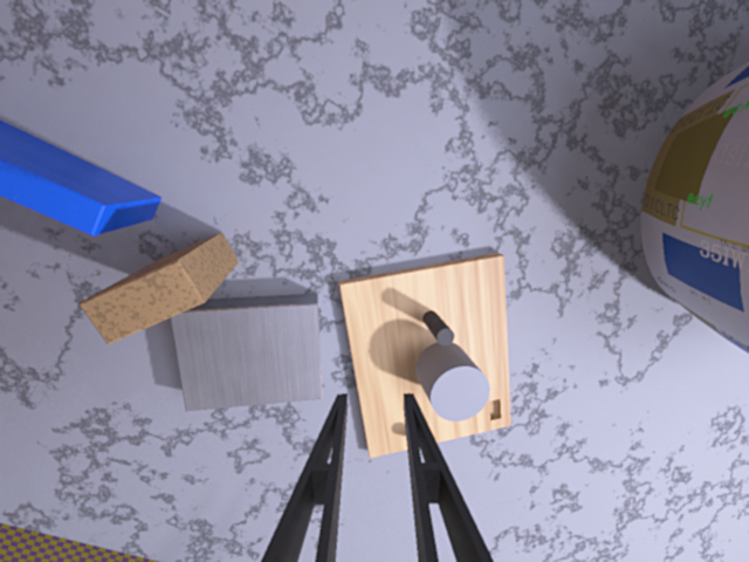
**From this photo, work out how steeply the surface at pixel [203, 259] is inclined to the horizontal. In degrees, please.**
90

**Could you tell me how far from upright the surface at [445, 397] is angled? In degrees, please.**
90

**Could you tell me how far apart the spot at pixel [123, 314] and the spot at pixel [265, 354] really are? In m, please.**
0.084

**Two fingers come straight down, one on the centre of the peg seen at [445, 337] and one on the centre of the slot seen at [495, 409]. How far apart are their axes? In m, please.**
0.089

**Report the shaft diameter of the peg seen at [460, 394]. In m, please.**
0.036

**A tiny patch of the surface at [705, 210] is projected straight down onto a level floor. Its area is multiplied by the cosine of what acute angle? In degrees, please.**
79

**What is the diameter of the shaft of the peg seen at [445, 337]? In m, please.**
0.010

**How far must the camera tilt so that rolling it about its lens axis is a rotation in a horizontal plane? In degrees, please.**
18

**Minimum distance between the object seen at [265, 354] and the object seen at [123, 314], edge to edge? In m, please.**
0.007

